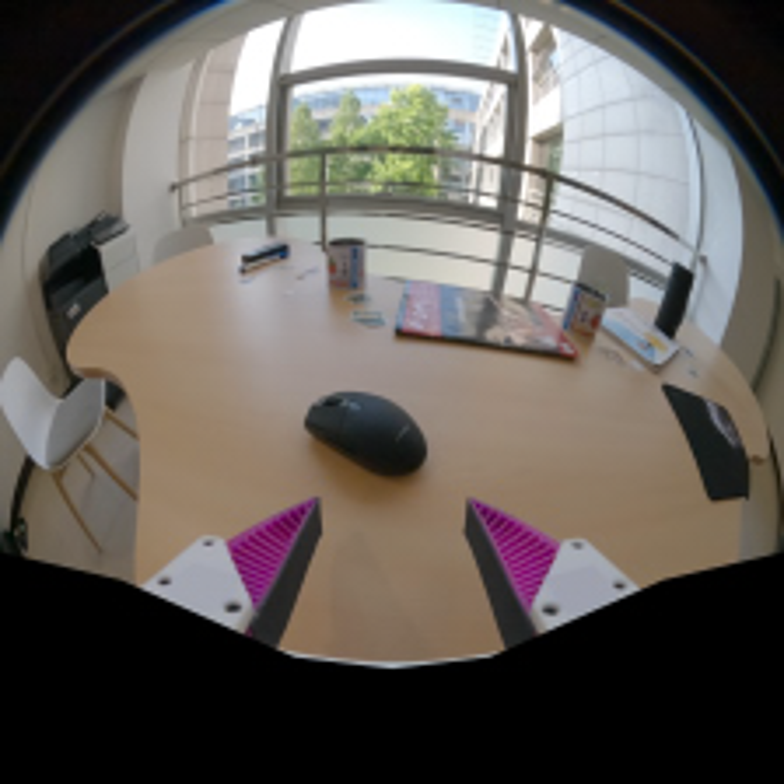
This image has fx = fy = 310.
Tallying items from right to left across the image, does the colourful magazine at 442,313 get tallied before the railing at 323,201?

yes

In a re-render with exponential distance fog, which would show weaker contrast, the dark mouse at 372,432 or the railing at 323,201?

the railing

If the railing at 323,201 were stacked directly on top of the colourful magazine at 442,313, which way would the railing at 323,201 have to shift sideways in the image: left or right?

right

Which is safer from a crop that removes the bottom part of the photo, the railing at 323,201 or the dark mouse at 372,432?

the railing

